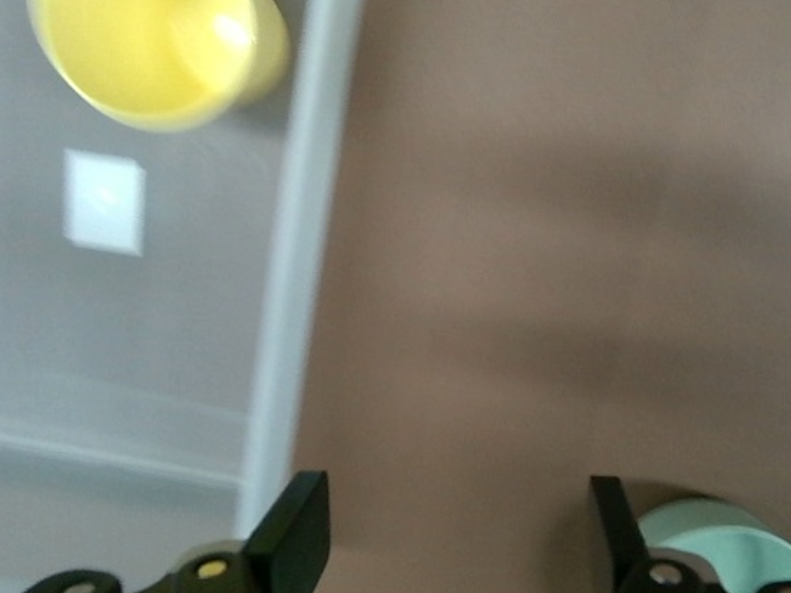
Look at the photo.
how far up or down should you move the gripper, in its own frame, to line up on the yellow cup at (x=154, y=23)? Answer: Up: 162 mm
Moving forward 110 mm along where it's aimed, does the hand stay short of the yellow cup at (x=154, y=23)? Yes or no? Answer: Yes
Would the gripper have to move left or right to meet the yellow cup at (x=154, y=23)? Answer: left
